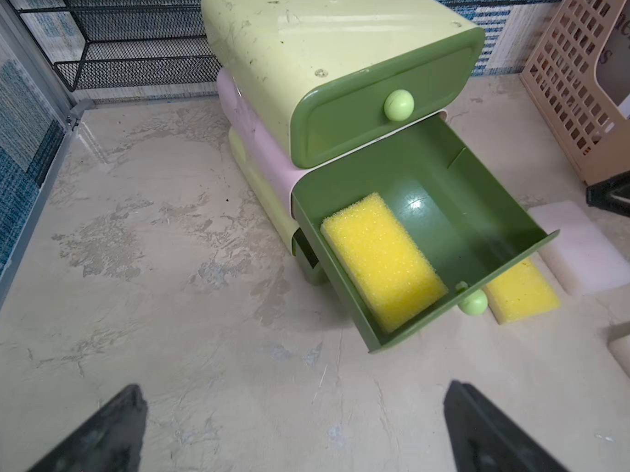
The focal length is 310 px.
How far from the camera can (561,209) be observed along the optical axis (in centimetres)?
42.0

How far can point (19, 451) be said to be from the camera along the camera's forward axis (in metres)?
0.282

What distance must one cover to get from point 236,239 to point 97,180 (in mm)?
249

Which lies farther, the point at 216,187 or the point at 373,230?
the point at 216,187

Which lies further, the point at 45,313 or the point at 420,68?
the point at 45,313

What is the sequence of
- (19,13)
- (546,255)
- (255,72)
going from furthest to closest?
(19,13)
(546,255)
(255,72)

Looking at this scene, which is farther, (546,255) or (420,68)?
(546,255)

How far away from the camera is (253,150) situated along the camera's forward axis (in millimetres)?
330

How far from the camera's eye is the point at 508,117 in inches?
21.85

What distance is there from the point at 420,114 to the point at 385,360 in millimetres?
237

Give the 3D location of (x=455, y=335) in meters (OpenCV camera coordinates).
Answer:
(0.155, 0.103, 0.354)

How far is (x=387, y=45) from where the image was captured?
0.229m

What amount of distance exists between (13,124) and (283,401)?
0.552m

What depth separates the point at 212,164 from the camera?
18.93 inches

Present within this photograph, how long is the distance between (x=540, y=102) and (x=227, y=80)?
0.567m

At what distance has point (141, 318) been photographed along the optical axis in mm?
351

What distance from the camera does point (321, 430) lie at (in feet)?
0.994

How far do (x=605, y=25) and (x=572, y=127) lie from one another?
0.133m

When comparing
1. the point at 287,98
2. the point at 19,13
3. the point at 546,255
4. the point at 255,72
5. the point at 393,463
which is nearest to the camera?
the point at 287,98

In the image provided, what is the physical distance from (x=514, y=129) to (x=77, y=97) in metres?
0.784

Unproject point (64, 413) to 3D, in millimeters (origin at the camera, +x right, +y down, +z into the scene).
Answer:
(-249, 165, 300)

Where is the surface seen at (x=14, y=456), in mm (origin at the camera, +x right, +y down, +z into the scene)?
(-280, 193, 280)

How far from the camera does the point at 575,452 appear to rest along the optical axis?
0.305 metres
